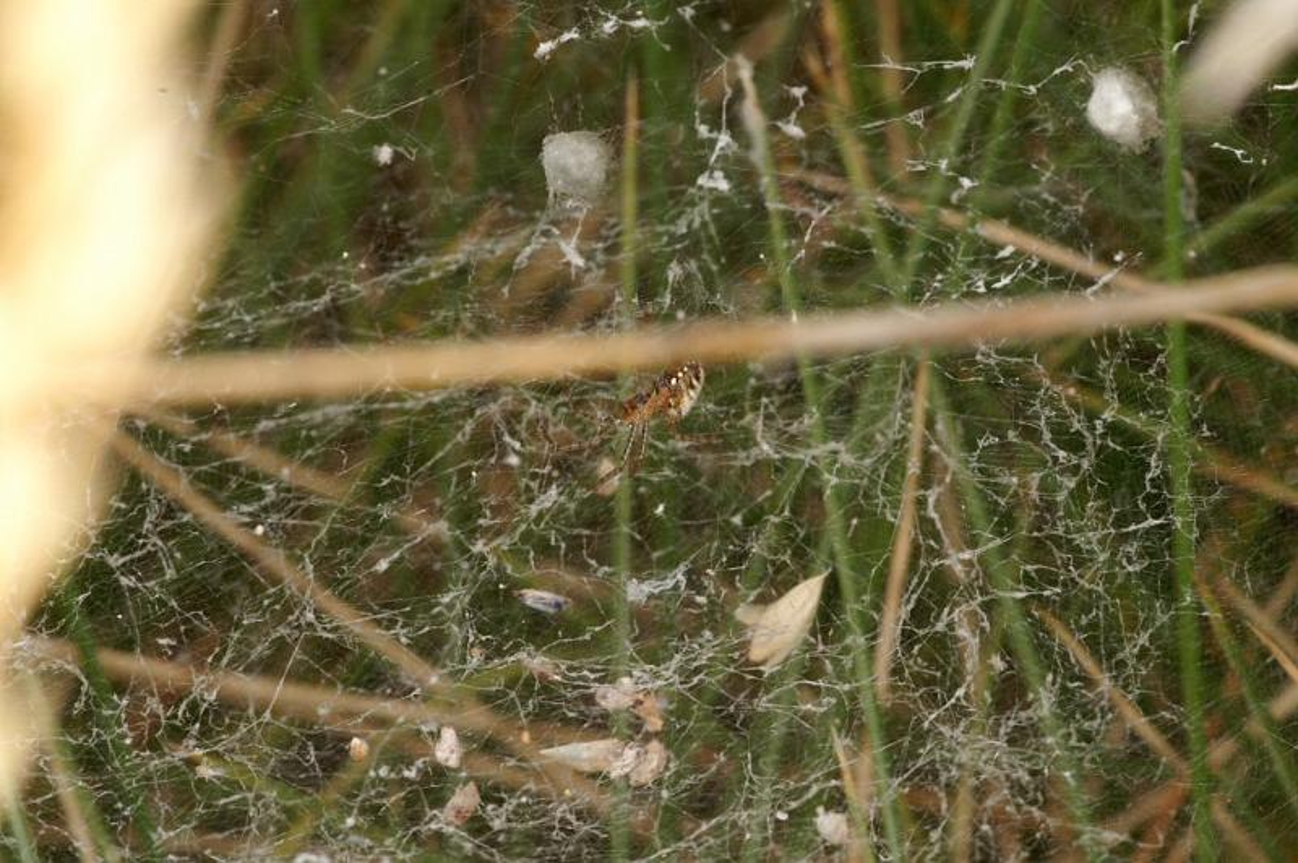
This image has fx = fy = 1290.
the dry grass stem at column 348, row 712 measured width (millimeters) ... 3
the spider at column 656, row 404 maximum length (millimeters) ... 11
the spider at column 656, row 404 distance to camera (millimeters) ... 91
camera range to the dry grass stem at column 348, row 712 (millimeters) ... 93
